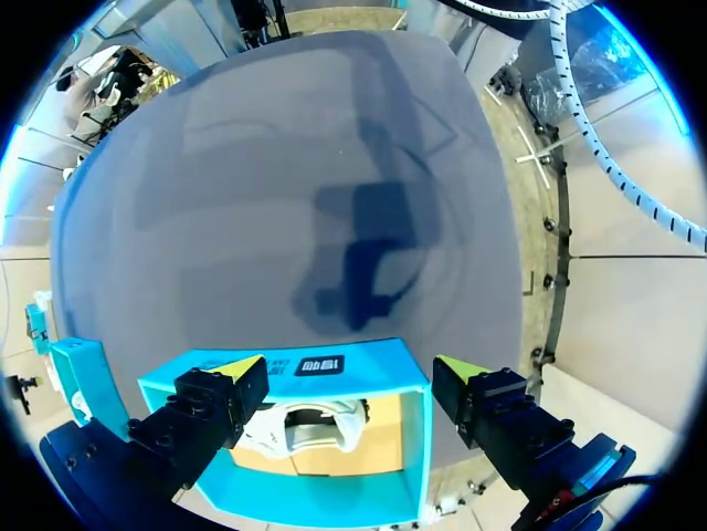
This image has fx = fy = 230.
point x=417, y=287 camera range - 328mm
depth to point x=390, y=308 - 329mm
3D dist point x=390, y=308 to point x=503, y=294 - 197mm
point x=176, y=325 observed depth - 330mm
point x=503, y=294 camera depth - 329mm
